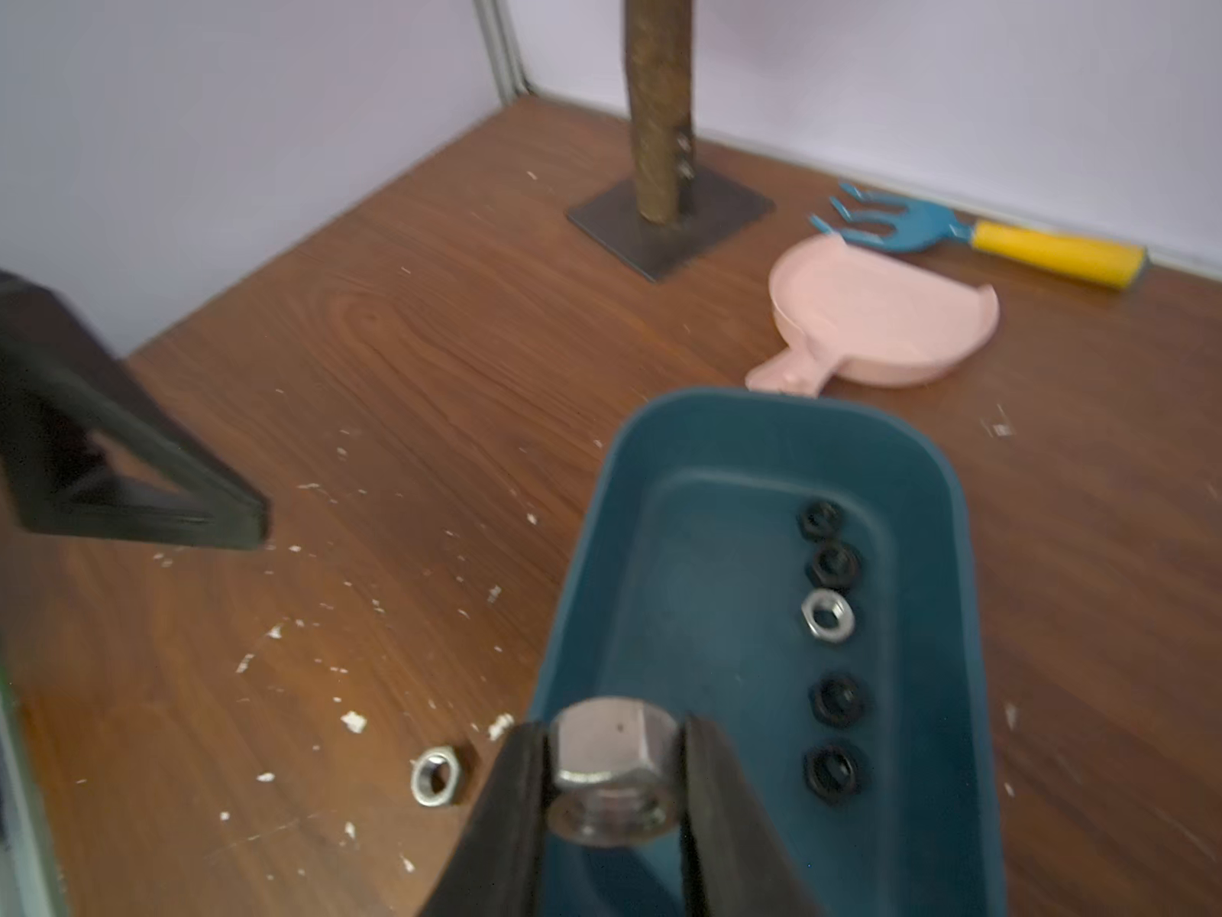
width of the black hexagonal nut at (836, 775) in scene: 26 millimetres.
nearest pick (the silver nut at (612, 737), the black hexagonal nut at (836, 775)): The silver nut.
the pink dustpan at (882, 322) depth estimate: 378 millimetres.
